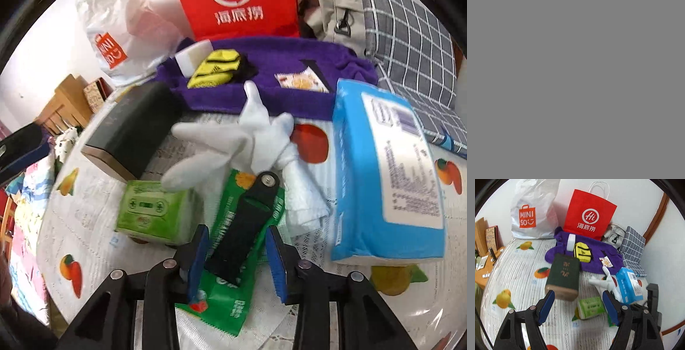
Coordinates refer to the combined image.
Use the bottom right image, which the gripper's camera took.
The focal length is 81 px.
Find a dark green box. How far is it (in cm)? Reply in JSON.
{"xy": [563, 276], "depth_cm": 19.3}
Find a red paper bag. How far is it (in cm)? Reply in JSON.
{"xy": [589, 214], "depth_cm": 32.0}
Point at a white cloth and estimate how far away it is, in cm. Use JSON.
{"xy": [518, 273], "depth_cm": 21.3}
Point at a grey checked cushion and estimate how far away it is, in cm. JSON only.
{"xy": [632, 247], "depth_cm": 42.3}
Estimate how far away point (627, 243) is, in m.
0.393
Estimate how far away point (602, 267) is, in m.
0.303
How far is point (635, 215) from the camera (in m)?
0.398
